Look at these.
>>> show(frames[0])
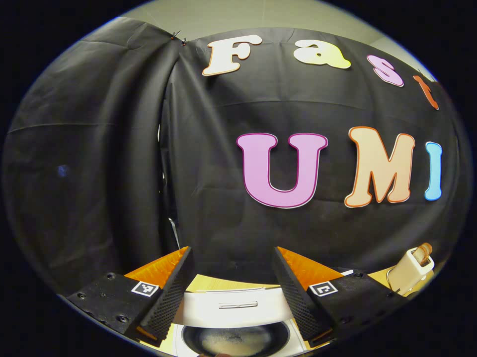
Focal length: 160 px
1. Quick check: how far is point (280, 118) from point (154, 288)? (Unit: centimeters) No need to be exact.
Roughly 54 centimetres.
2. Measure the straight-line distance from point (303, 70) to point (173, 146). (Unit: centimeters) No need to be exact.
Roughly 59 centimetres.
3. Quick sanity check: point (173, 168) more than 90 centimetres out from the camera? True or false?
False.
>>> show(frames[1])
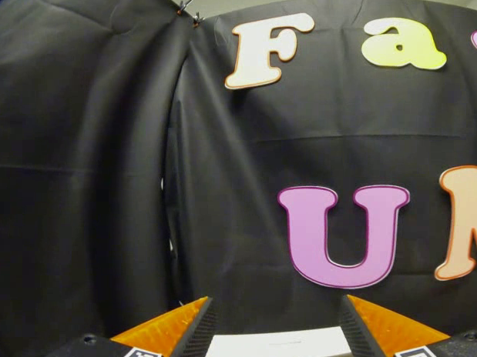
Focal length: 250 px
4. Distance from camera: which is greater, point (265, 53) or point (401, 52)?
Point (265, 53).
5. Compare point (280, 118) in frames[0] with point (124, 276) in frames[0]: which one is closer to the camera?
Point (124, 276) in frames[0].
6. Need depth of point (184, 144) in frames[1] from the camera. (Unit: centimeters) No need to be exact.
Roughly 65 centimetres.
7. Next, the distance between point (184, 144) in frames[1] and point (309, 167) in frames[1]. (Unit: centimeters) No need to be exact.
Roughly 33 centimetres.
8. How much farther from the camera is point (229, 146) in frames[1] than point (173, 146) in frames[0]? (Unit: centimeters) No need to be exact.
10 centimetres.
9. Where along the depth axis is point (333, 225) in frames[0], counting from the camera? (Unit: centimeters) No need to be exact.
Roughly 46 centimetres.
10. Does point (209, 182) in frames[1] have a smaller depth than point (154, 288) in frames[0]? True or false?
False.
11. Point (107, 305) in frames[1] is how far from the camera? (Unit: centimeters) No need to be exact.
Roughly 41 centimetres.
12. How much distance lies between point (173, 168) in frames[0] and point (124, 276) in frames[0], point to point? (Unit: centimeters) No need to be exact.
Roughly 56 centimetres.
